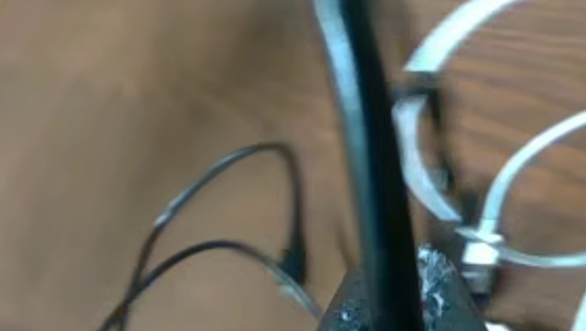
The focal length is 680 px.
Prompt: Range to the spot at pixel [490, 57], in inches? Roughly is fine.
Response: 13 in

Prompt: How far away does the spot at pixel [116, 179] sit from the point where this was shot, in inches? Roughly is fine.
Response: 21 in

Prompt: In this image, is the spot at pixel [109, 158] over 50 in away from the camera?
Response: Nope

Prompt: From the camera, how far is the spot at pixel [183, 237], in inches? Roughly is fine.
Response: 18 in

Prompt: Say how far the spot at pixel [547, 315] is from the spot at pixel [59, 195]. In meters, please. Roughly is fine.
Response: 0.43 m

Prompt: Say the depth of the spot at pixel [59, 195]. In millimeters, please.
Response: 582 mm

